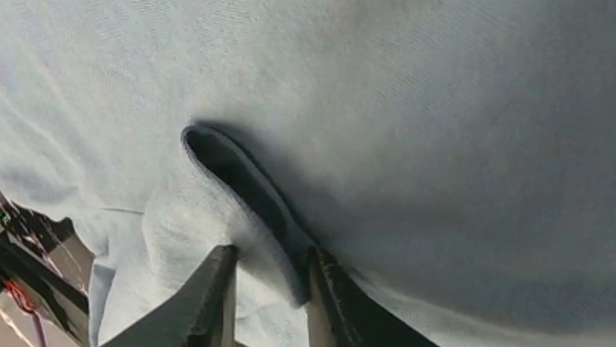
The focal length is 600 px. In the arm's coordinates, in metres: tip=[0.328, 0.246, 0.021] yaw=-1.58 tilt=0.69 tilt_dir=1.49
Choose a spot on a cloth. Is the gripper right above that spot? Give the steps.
Cloth: at (465, 26)
Where the gripper would land: (269, 257)
Gap right in the image ≈ 0.030 m
Gap up in the image ≈ 0.073 m
Image right, in the arm's axes = (cos(yaw), sin(yaw)) = (cos(-1.58), sin(-1.58)) = (-0.009, -1.000)
Image up, in the arm's axes = (-sin(yaw), cos(yaw)) = (1.000, -0.009)
Move = gap right × image right + gap up × image up = 0.030 × (-0.009, -1.000) + 0.073 × (1.000, -0.009) = (0.073, -0.031) m
Target = tip + move = (0.328, 0.246) + (0.073, -0.031) = (0.401, 0.215) m
Distance to move = √(0.073² + (-0.031)²) = 0.079 m
Lined up (within 0.02 m)? 0.079 ≥ 0.02, so no
